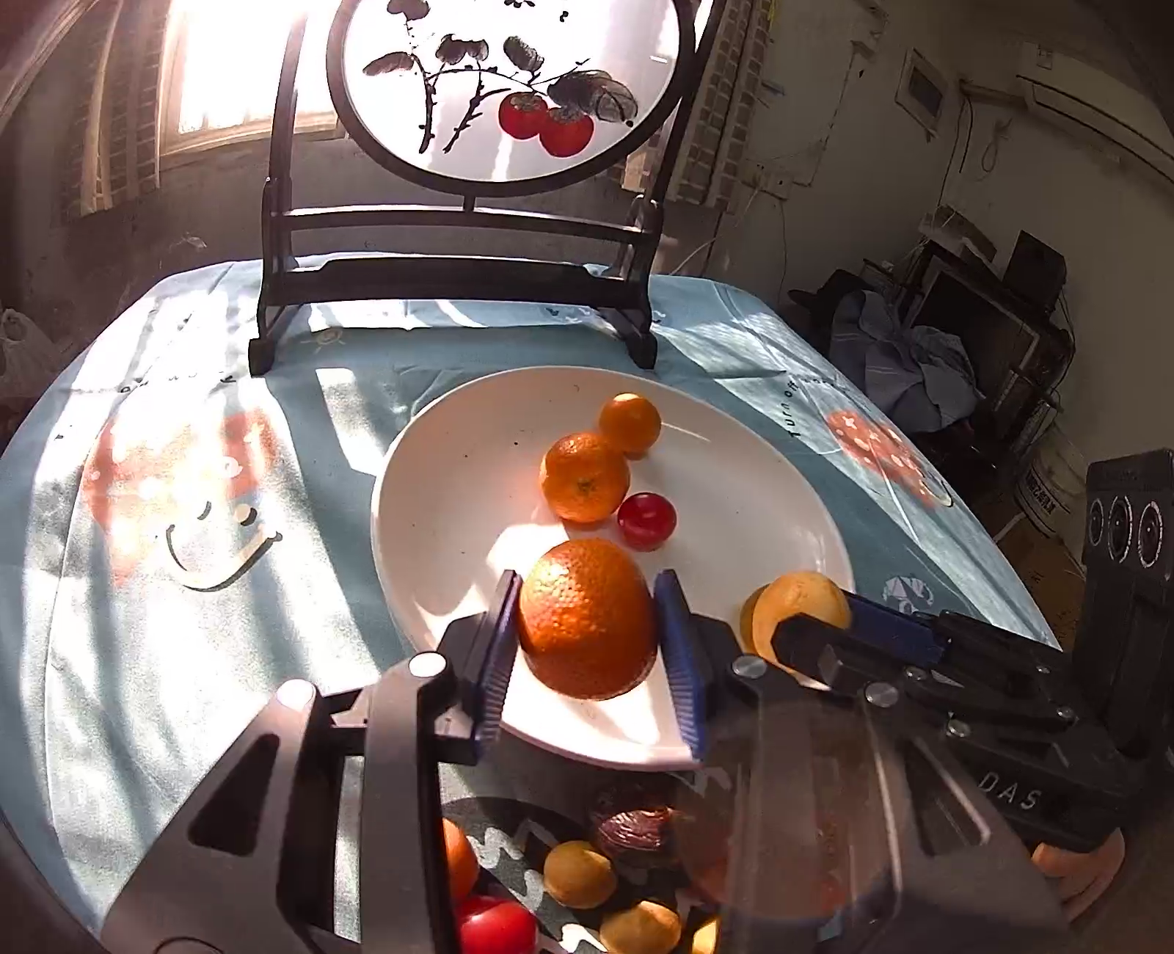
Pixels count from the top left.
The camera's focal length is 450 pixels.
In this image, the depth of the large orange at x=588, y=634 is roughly 98 millimeters.
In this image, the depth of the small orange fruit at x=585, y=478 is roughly 217 millimeters.
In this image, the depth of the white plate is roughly 228 millimeters.
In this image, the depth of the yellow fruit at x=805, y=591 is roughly 132 millimeters.
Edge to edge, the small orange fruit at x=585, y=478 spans 45 millimeters.
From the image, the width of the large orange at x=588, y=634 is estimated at 32 millimeters.
